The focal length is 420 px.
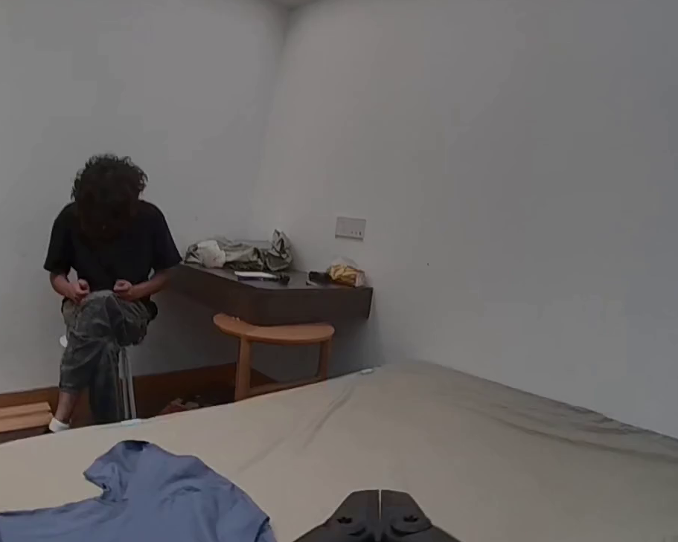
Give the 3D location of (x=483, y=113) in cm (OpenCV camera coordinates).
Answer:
(54.5, -62.6, 151.6)

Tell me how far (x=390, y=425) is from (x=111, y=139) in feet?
5.889

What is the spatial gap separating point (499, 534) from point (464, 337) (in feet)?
3.276

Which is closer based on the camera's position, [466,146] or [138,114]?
[466,146]

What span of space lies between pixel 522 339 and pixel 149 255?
146.7cm

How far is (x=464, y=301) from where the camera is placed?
5.086ft

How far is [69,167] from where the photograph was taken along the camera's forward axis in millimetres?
1687

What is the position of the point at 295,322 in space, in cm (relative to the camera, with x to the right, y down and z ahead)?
(-16.4, 18.8, 155.0)

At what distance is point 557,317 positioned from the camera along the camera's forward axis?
4.260 feet

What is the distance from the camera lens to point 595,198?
4.005 ft

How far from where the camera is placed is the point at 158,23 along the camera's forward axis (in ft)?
6.031

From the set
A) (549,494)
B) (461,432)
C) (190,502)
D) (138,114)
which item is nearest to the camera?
(190,502)

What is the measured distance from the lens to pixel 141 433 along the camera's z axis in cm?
81.5

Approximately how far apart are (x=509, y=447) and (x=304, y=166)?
1.719 m

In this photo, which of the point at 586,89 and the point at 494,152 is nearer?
the point at 586,89

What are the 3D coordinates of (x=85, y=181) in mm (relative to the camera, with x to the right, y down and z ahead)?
(-866, -321, 1279)

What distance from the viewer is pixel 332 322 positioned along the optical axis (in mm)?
1694

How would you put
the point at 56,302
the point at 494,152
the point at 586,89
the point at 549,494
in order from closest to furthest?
1. the point at 549,494
2. the point at 586,89
3. the point at 494,152
4. the point at 56,302

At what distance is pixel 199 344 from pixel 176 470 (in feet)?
5.651

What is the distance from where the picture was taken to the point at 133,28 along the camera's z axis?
1.755 metres

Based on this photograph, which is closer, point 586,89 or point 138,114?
point 586,89

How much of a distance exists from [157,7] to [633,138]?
222.2 centimetres

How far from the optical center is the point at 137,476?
24.98 inches
